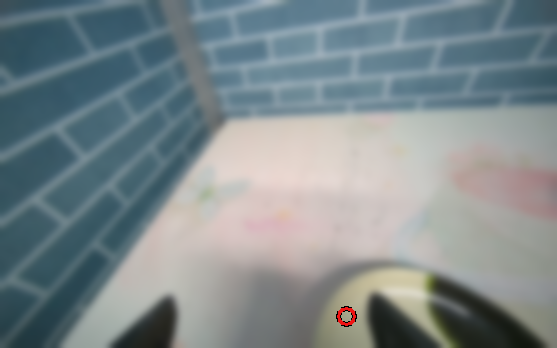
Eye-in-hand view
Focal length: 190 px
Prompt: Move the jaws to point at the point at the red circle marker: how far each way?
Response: 0.064 metres to the right, 0.073 metres down

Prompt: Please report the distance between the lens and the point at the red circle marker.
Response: 0.163 metres

